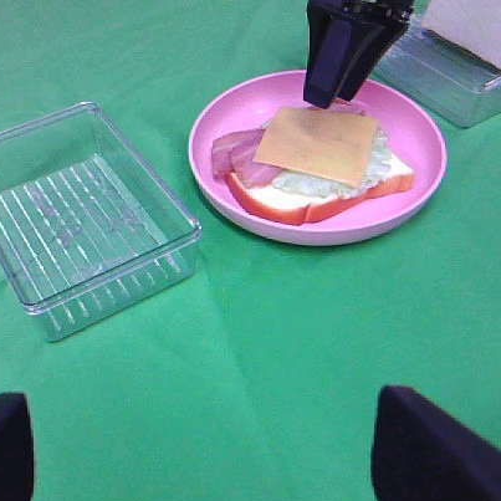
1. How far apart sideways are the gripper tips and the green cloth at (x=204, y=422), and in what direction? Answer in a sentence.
The side-to-side move that centers the gripper on the green cloth at (x=204, y=422) is 0.6 cm right.
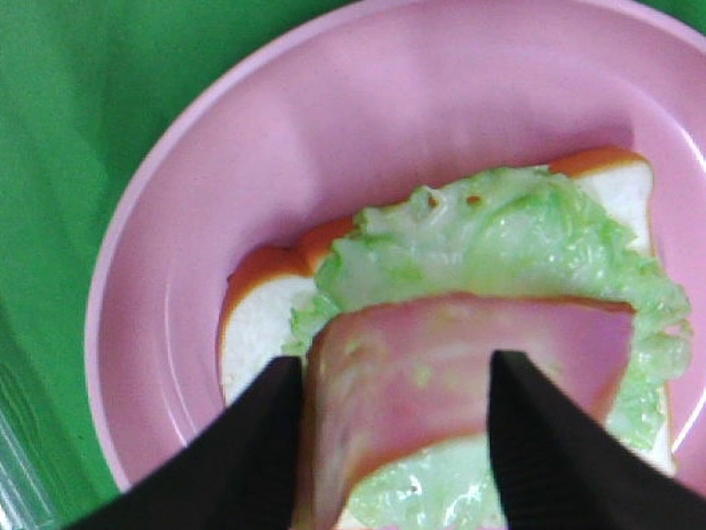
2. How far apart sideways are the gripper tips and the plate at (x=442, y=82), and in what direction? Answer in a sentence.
The side-to-side move that centers the gripper on the plate at (x=442, y=82) is 1.4 cm right.
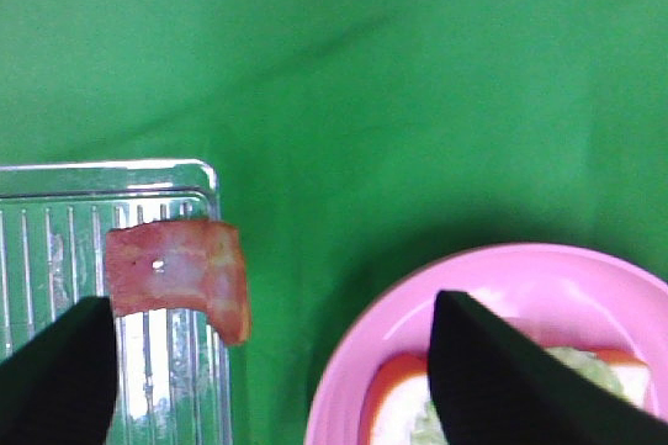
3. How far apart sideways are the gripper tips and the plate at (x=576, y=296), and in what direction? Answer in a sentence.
The side-to-side move that centers the gripper on the plate at (x=576, y=296) is 14.8 cm right.
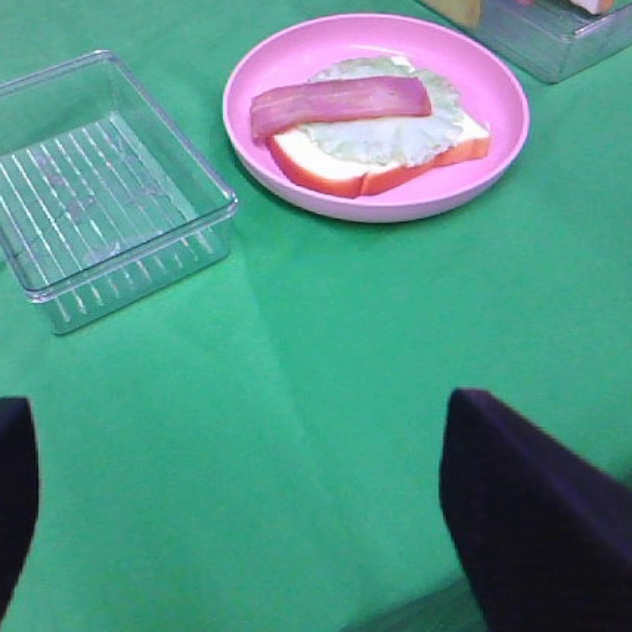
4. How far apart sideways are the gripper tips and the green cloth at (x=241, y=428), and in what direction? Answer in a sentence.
The side-to-side move that centers the gripper on the green cloth at (x=241, y=428) is 0.6 cm right.
